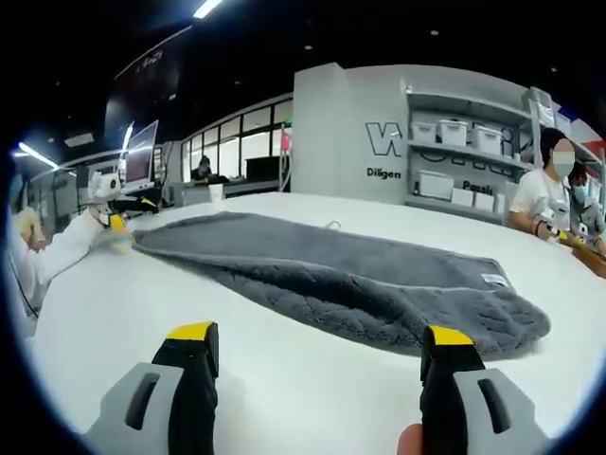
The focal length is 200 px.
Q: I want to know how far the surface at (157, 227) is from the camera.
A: 1.5 feet
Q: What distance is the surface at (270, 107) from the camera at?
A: 11.7 feet
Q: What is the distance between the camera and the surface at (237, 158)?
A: 14.6 feet
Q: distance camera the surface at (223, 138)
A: 14.9 feet
